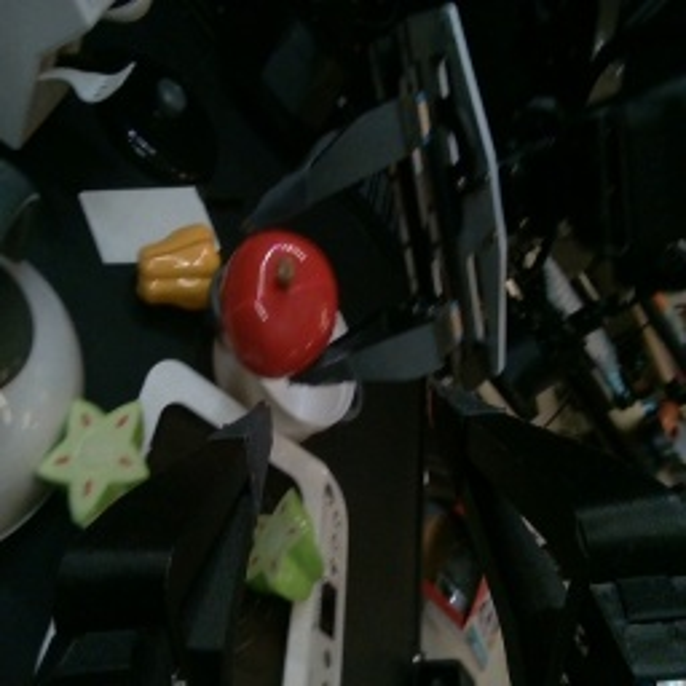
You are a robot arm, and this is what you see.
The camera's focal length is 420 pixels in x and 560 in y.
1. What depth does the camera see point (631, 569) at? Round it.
The estimated depth of point (631, 569) from the camera is 0.07m.
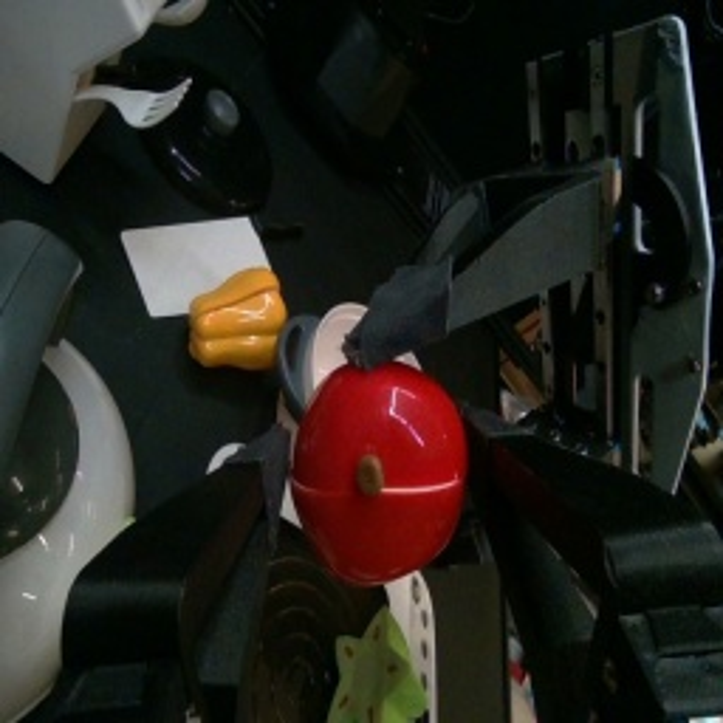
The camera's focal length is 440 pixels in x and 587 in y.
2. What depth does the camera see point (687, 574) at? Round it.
The estimated depth of point (687, 574) from the camera is 0.07m.
